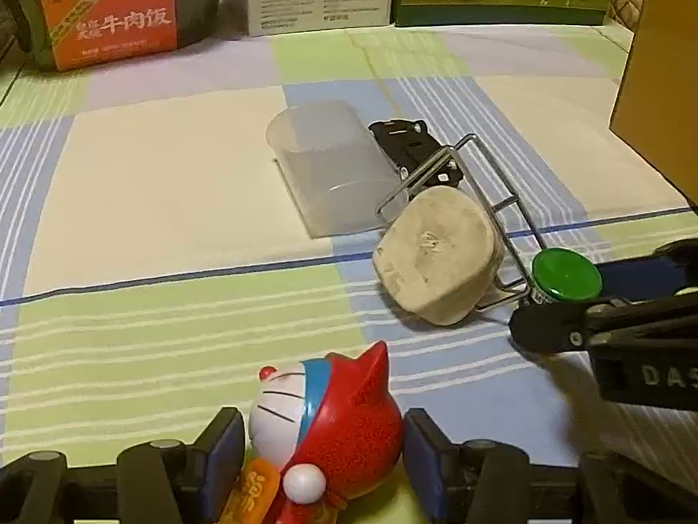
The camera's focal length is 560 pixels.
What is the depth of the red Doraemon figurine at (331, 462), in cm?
14.5
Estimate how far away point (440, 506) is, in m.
0.10
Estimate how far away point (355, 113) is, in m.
0.34
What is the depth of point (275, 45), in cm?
41.7
